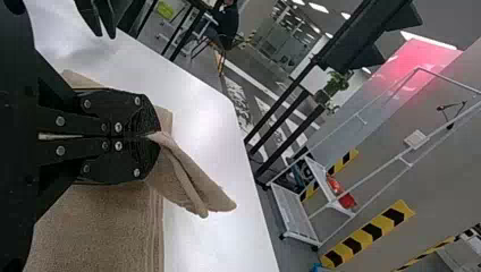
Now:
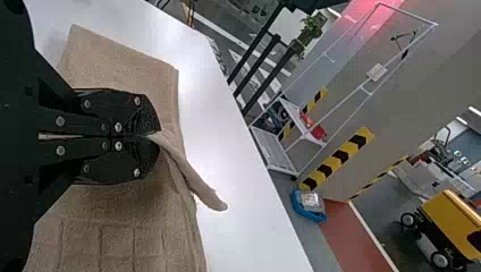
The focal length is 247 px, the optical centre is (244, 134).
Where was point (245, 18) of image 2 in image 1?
[273, 67]
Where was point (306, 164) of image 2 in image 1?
[331, 234]
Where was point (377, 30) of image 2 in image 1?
[415, 94]
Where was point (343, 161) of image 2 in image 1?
[375, 238]
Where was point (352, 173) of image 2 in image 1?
[385, 253]
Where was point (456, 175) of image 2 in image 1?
out of view
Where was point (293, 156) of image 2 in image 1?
[316, 224]
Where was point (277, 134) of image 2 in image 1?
[299, 193]
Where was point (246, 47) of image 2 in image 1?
[273, 95]
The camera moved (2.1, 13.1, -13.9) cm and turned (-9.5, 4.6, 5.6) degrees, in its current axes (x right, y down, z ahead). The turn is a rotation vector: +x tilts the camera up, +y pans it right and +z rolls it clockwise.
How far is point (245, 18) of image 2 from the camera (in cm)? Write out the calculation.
Same point in image 1: (273, 67)
Lens distortion: small
Without the rotation = (273, 67) rotated by (9.5, -4.6, -5.6) degrees = (245, 19)
Shift in y = 19 - 18 = 1 px, too small to triangulate
Estimated depth: about 904.3 cm
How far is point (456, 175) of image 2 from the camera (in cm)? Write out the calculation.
Same point in image 1: out of view, so can't triangulate
Estimated depth: about 813.9 cm
